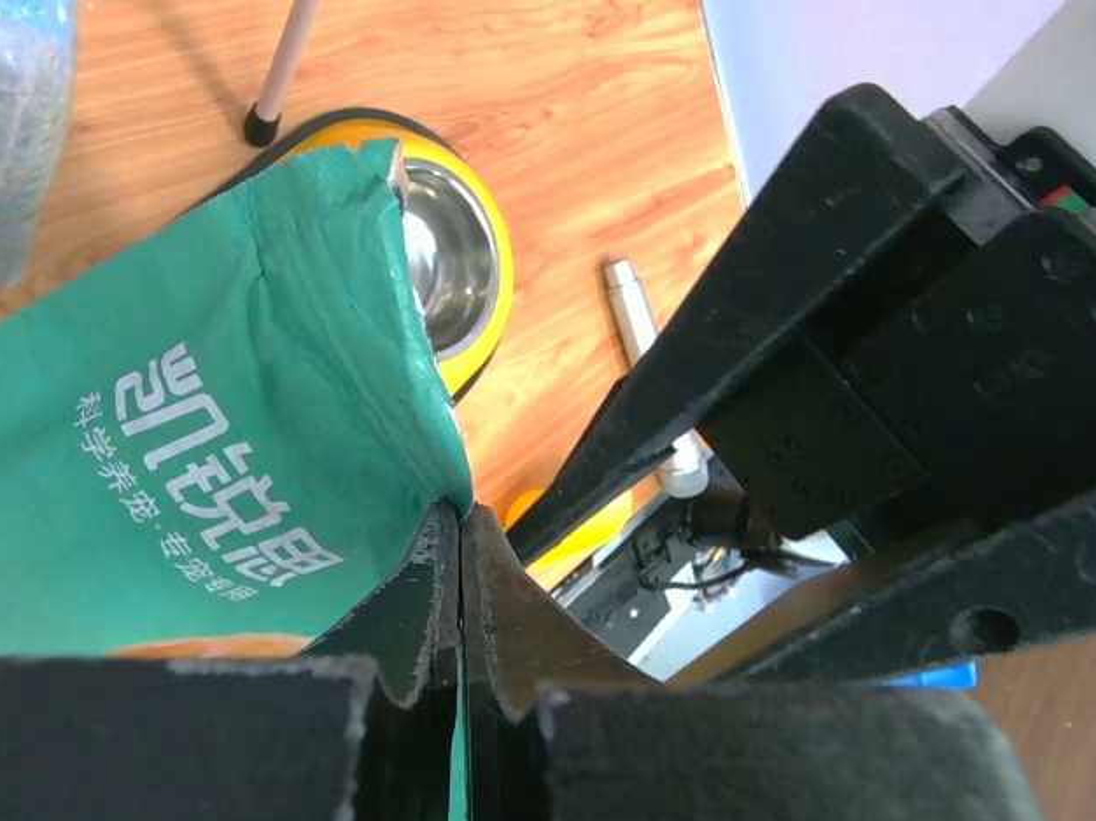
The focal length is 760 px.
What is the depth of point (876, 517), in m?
0.16
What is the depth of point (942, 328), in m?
0.13
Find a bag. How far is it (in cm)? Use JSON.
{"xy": [158, 471], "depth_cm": 15.2}
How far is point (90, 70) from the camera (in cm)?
40.8
